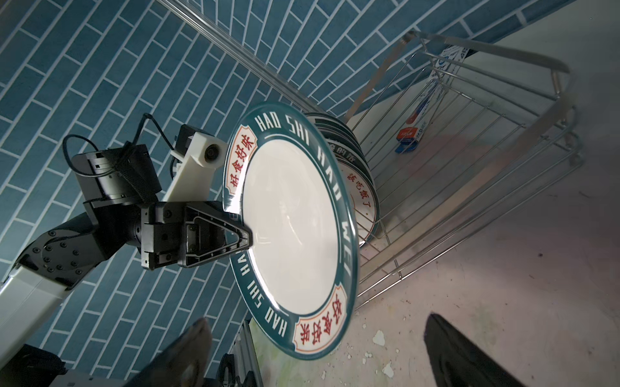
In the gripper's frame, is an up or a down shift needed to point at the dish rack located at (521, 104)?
Shift up.
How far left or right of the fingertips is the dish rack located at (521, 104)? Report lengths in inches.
10.2 in right or so.
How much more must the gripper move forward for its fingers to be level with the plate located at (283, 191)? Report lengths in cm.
9.2 cm ahead.
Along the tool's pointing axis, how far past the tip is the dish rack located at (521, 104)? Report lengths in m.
Around 0.228 m forward.
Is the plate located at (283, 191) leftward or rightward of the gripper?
That's left.
